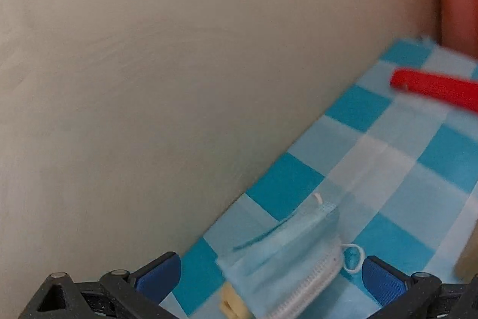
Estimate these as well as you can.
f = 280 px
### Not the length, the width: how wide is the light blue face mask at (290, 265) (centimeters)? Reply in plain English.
The light blue face mask at (290, 265) is approximately 5.2 centimeters in width.

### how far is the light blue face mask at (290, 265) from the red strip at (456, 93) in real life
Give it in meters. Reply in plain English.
The vector from the red strip at (456, 93) to the light blue face mask at (290, 265) has a length of 0.229 meters.

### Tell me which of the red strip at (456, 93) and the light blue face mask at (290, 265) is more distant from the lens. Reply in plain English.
Comparing the light blue face mask at (290, 265) and the red strip at (456, 93), the more distant object is the red strip.

